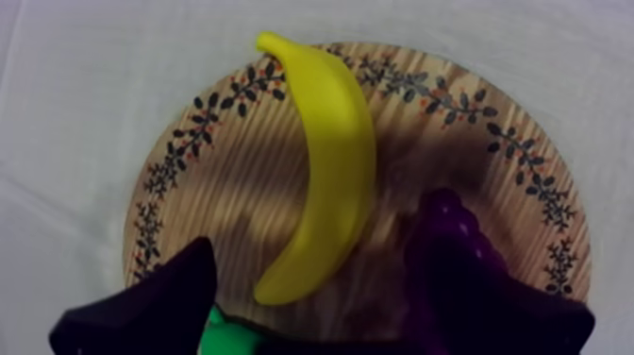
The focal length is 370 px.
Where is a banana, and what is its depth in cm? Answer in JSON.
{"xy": [326, 92], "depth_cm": 18.0}
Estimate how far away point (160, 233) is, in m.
0.230
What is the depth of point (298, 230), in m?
0.197
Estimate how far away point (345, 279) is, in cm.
22.3
